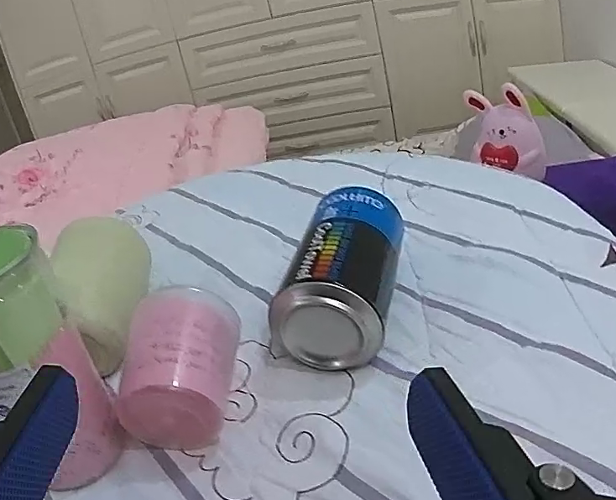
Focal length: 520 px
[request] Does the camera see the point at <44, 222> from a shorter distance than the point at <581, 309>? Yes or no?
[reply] No.
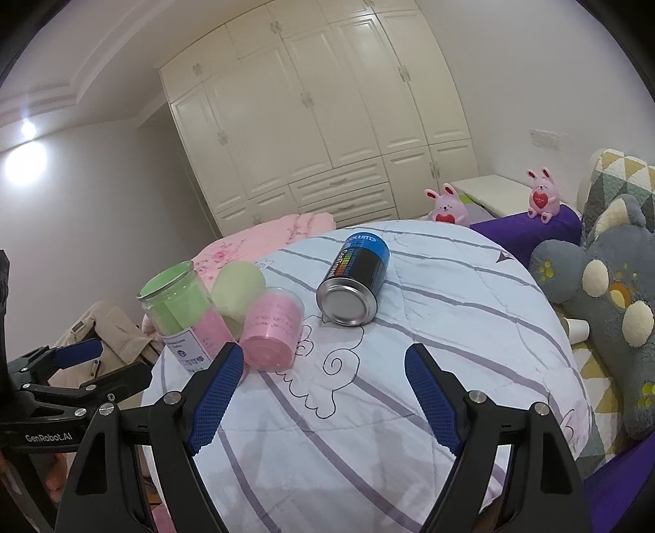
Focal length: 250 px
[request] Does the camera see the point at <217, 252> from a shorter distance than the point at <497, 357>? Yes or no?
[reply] No.
